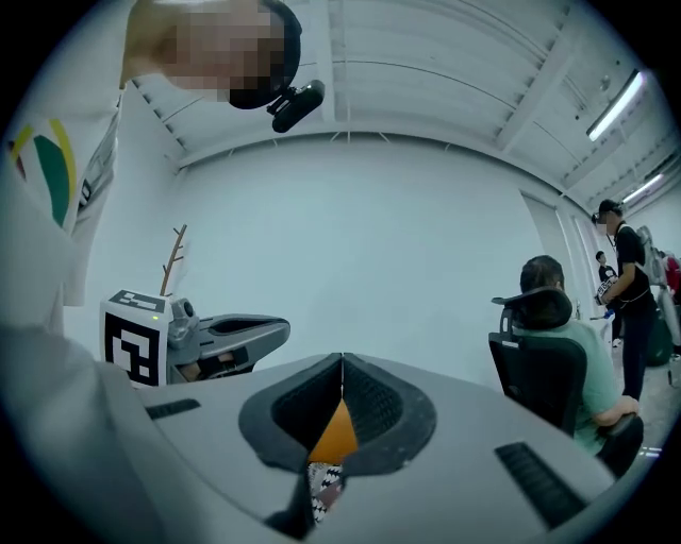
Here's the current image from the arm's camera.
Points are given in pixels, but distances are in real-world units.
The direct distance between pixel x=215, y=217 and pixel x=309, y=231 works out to 35 inches.
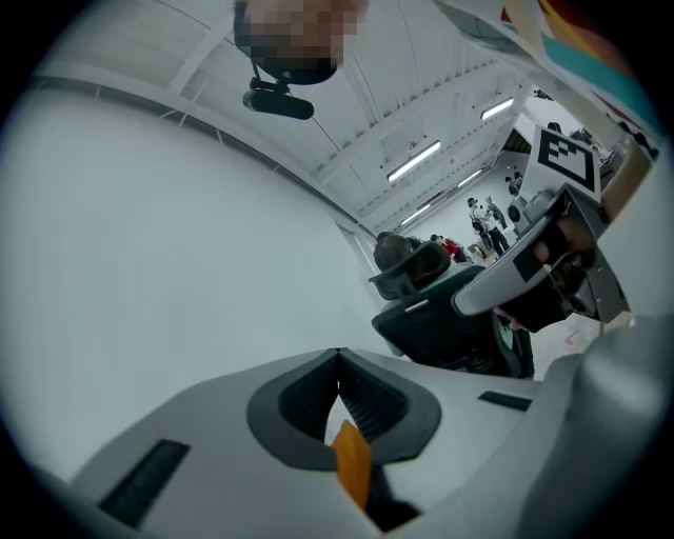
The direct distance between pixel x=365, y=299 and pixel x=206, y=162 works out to 65 inches.
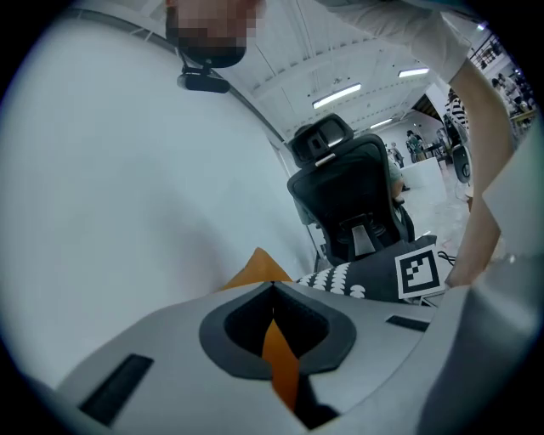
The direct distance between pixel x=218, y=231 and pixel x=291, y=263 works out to 26 inches.
